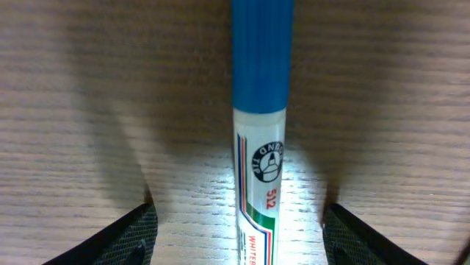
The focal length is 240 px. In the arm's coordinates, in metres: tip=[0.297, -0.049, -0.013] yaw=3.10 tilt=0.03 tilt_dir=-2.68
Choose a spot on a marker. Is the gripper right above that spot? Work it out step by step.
Marker: at (261, 17)
Where the gripper would land: (234, 217)
Gap right in the picture ≈ 0.005 m
Gap up in the picture ≈ 0.072 m
Picture right, in the arm's axes = (cos(yaw), sin(yaw)) = (cos(3.10), sin(3.10)) = (-0.999, 0.042)
Picture up, in the arm's axes = (-sin(yaw), cos(yaw)) = (-0.042, -0.999)
Move = gap right × picture right + gap up × picture up = 0.005 × (-0.999, 0.042) + 0.072 × (-0.042, -0.999) = (-0.008, -0.072) m
New position = tip + move = (0.297, -0.049) + (-0.008, -0.072) = (0.289, -0.121) m
Length of the move = √((-0.008)² + (-0.072)²) = 0.072 m
Lined up (within 0.02 m)? 0.072 ≥ 0.02, so no
